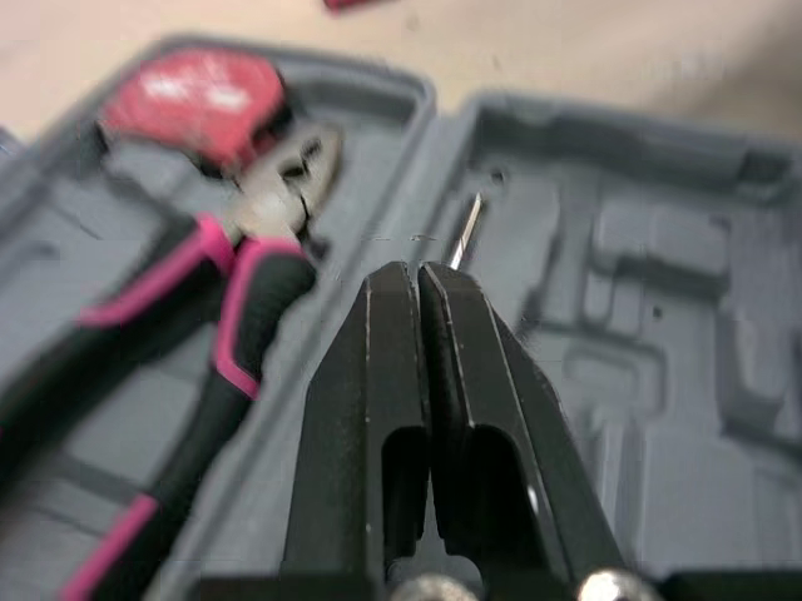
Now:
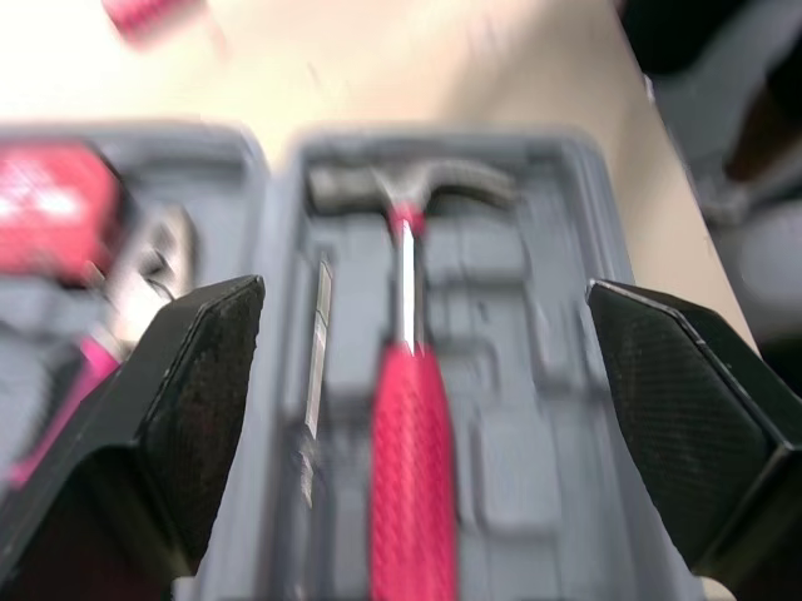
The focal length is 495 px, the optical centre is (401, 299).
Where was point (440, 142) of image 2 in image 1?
[638, 125]
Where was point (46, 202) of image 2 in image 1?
[216, 93]
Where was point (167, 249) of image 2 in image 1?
[313, 158]
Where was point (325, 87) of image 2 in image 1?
[511, 73]
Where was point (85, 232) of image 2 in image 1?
[242, 121]
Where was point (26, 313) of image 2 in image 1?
[160, 182]
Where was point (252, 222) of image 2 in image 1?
[407, 157]
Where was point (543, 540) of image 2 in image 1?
out of view
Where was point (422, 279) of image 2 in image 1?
[591, 251]
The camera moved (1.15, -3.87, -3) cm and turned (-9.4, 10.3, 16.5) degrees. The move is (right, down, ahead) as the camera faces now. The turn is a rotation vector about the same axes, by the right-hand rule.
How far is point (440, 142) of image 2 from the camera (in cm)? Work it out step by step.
Same point in image 1: (638, 125)
Lens distortion: small
Corrected for the turn = (638, 125) rotated by (9.4, -10.3, -16.5) degrees = (481, -9)
Disparity in y = -9 − 142 = -151 px
Pixels from centre = -9 − 299 = -308 px
Depth = (focal length × move down − pixels from centre × move ahead) ÷ disparity = (495 × (-3.87) − (-308) × (-3)) ÷ (-151) = (-1915.65 − 924) ÷ (-151) = -2839.65 ÷ (-151) = 18.8 cm
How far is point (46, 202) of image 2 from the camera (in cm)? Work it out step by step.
Same point in image 1: (216, 93)
Lens distortion: small
Corrected for the turn = (216, 93) rotated by (9.4, -10.3, -16.5) degrees = (9, 52)
Disparity in y = 52 − 202 = -150 px
Pixels from centre = 52 − 299 = -247 px
Depth = (focal length × move down − pixels from centre × move ahead) ÷ disparity = (495 × (-3.87) − (-247) × (-3)) ÷ (-150) = (-1915.65 − 741) ÷ (-150) = -2656.65 ÷ (-150) = 17.7 cm
